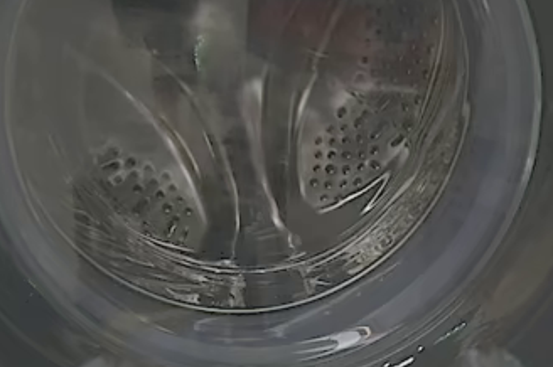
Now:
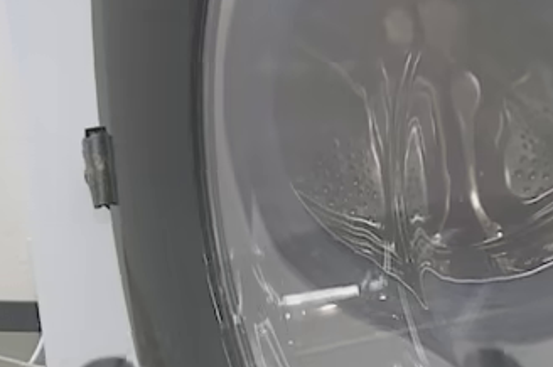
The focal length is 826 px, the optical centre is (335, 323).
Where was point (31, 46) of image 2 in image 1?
out of view
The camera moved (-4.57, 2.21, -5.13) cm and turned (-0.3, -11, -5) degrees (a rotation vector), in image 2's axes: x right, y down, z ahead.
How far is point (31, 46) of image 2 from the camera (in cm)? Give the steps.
In image 1: out of view, so can't triangulate
Estimated depth ≈ 48.0 cm
